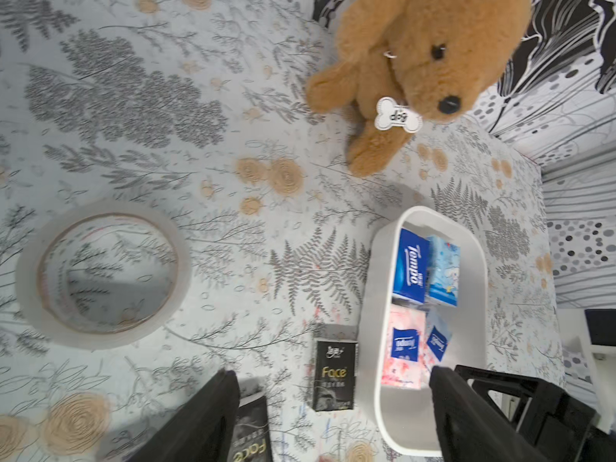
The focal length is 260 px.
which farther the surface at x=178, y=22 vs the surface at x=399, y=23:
the surface at x=178, y=22
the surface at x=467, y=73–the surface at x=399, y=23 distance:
3 inches
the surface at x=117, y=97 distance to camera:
10 inches
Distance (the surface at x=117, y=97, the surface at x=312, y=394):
13 inches
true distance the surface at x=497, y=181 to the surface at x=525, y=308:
9 inches
